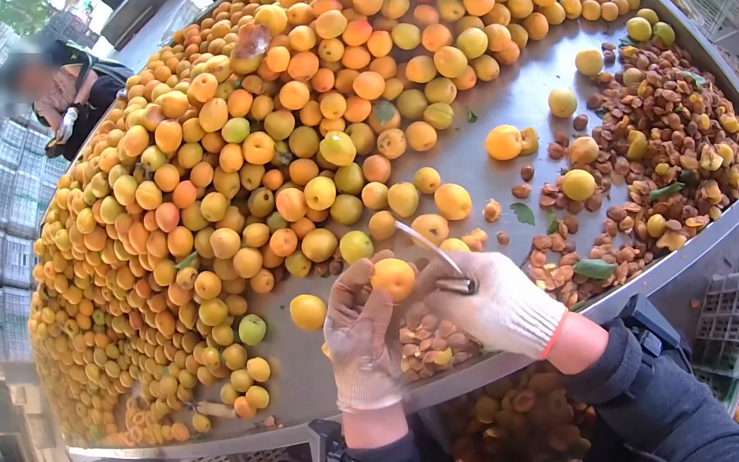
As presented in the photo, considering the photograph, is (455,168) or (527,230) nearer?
(527,230)

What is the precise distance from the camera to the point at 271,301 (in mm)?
504

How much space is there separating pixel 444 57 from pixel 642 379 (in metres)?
0.446

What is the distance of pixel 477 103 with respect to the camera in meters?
0.479

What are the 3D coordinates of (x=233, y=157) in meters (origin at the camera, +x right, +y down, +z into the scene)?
(-0.195, -0.101, 0.443)

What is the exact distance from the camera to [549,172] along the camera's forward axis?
40.2 cm

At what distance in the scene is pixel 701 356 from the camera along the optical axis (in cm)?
49.3

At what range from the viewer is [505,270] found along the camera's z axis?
26.1 cm

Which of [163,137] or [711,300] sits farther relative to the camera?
[711,300]

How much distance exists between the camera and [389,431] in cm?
28.0

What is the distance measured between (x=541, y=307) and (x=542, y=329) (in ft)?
0.064

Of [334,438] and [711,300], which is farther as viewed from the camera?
[711,300]

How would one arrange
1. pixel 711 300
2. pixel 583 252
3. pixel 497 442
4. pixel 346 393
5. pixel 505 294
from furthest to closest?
pixel 711 300 > pixel 497 442 > pixel 583 252 > pixel 346 393 > pixel 505 294

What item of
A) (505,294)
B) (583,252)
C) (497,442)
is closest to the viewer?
(505,294)

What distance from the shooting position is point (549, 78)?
433 millimetres

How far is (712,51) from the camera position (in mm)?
285

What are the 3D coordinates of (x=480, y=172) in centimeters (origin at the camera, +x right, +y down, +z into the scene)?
(15.3, -8.3, 44.8)

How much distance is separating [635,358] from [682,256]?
0.601ft

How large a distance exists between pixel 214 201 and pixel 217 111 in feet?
0.413

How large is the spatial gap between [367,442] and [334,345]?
0.337 feet

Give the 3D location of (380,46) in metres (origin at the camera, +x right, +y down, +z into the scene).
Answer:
(0.009, -0.261, 0.429)

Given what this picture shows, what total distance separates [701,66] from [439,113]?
1.711ft

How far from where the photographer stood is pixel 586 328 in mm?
225
